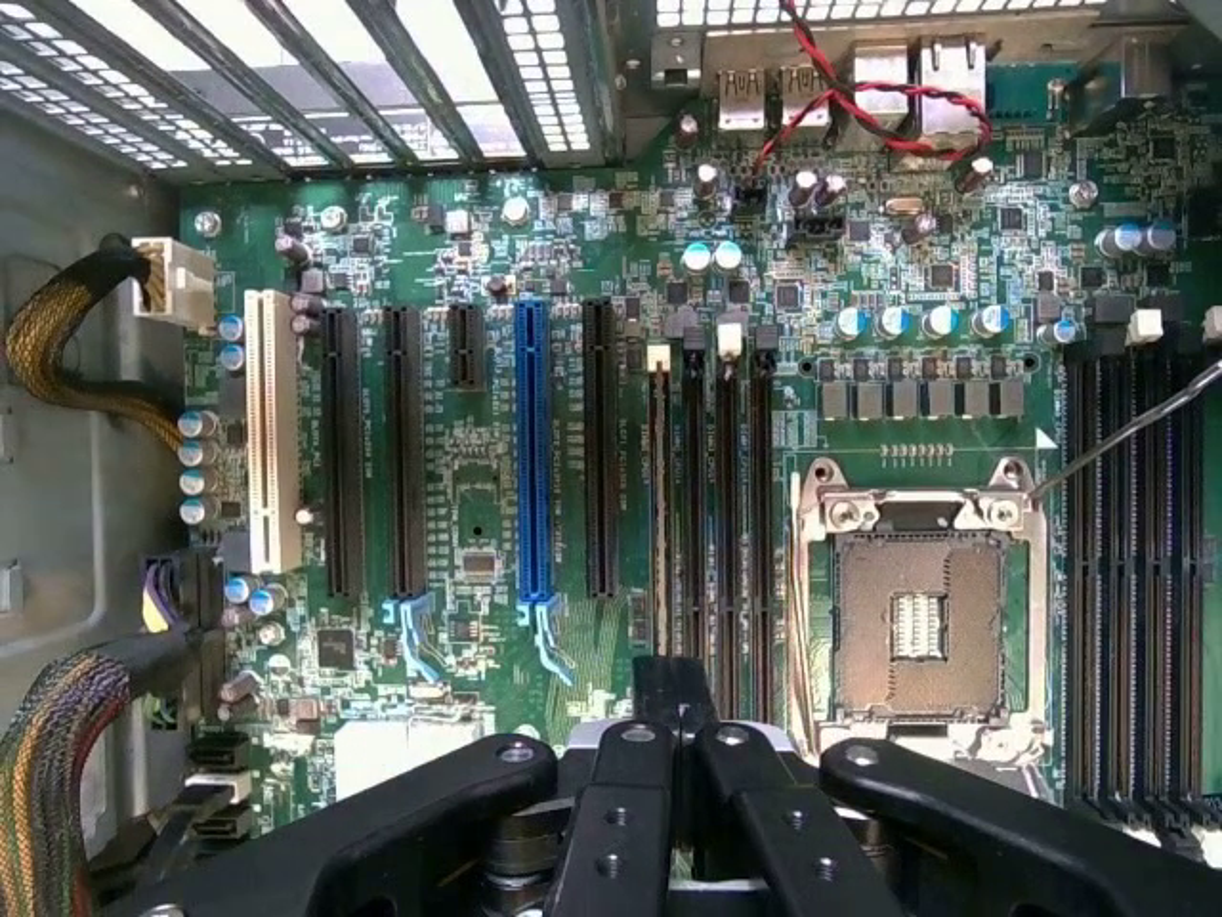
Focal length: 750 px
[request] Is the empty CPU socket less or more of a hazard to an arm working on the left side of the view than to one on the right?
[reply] less
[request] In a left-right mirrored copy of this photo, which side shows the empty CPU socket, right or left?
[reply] left
